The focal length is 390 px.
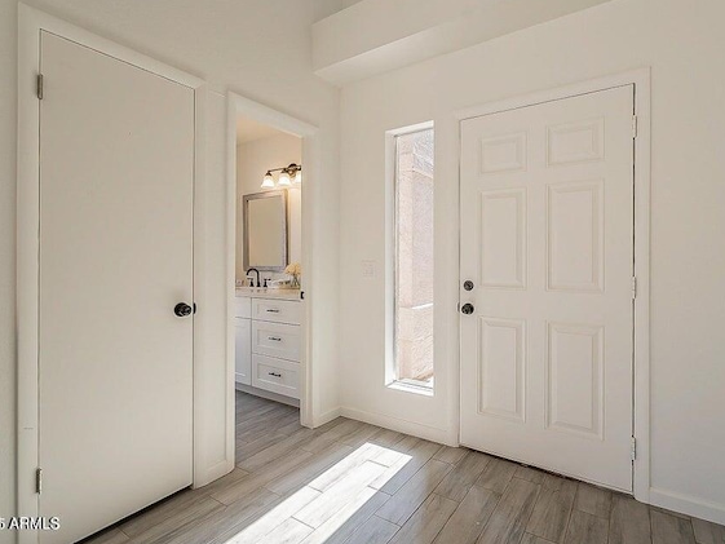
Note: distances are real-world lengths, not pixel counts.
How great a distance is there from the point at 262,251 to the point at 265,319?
1.18m

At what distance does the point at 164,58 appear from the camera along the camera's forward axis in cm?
194

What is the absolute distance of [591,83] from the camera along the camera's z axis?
77.2 inches

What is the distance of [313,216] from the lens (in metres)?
2.79

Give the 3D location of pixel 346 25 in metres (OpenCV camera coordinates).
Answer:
(-0.10, -1.59, 2.53)

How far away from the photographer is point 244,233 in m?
4.46

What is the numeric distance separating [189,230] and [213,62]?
3.02ft

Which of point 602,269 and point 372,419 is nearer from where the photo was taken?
point 602,269

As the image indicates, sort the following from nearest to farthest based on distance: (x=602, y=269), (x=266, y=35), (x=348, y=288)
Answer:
(x=602, y=269), (x=266, y=35), (x=348, y=288)

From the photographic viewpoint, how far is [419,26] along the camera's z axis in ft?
7.25

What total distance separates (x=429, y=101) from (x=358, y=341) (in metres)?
1.74

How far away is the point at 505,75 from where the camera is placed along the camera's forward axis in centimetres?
223

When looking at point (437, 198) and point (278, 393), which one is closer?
point (437, 198)

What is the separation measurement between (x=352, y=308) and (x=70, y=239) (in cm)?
176

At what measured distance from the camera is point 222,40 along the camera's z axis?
85.8 inches

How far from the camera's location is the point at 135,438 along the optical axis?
72.9 inches

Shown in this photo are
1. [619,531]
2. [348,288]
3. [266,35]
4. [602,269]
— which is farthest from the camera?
[348,288]

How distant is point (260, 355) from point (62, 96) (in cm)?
227

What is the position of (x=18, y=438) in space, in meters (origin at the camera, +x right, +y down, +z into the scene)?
(-1.27, 0.62, 1.52)

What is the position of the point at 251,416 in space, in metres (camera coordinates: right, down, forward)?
(-0.84, 1.10, 3.03)

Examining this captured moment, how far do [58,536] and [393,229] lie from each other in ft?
7.64

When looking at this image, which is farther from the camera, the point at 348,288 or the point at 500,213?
the point at 348,288

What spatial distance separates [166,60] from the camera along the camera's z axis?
1.94 metres
